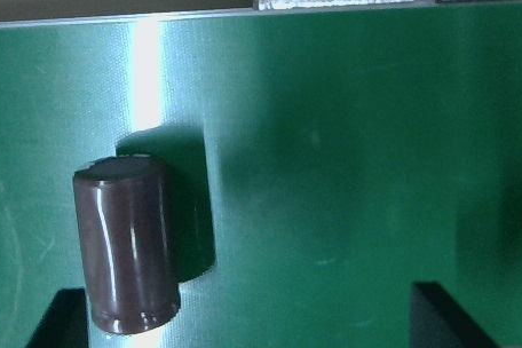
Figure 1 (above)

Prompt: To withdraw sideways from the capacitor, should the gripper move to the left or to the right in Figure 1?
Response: right

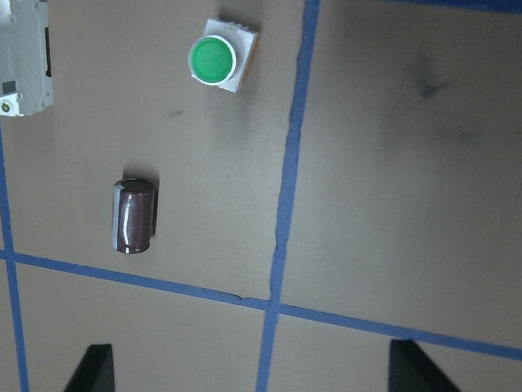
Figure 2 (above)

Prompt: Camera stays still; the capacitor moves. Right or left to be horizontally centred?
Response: right

